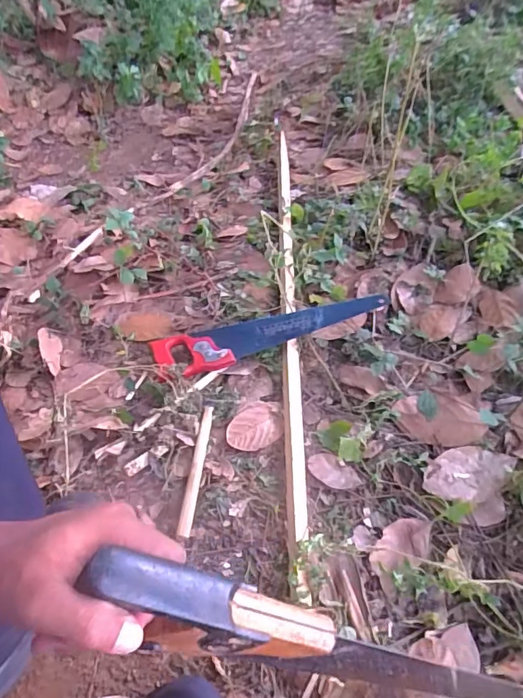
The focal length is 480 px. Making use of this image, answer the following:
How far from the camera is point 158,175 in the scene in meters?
1.27

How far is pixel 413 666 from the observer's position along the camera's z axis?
0.30m

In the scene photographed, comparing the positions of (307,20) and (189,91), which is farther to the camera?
(307,20)

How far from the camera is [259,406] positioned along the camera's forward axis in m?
0.76

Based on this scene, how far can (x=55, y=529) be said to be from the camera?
253 mm

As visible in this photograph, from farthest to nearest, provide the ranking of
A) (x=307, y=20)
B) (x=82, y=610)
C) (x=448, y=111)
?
1. (x=307, y=20)
2. (x=448, y=111)
3. (x=82, y=610)

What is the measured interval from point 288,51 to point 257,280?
1237 mm

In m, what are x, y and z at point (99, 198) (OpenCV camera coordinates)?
(-0.393, -0.357, 1.175)

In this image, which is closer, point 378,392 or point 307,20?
point 378,392

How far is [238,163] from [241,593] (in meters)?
1.18

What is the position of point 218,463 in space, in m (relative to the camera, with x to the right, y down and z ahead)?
(-0.063, 0.171, 0.695)

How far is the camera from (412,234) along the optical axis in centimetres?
101.1

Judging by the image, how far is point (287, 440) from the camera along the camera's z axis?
0.73 metres

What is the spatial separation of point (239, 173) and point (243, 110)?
0.26 metres

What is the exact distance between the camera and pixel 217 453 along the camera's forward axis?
2.337 feet

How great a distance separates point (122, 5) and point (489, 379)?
5.602 feet

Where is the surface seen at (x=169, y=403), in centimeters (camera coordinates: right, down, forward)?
(-14.6, 9.0, 75.7)

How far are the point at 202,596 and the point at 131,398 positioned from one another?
1.949 ft

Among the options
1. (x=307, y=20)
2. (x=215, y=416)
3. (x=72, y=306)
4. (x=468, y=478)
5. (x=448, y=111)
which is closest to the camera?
(x=468, y=478)

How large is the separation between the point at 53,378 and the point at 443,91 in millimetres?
1244

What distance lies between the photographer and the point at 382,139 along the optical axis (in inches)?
50.75

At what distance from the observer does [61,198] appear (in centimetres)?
119.0

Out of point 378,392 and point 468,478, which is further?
point 378,392
